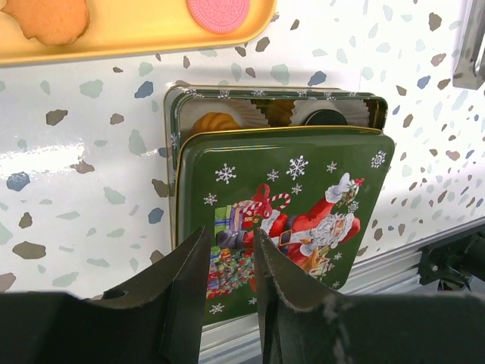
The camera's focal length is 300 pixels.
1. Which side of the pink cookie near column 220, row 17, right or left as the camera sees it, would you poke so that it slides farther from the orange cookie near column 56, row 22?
left
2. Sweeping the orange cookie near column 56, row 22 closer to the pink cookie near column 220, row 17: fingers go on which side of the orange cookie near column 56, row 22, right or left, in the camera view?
left
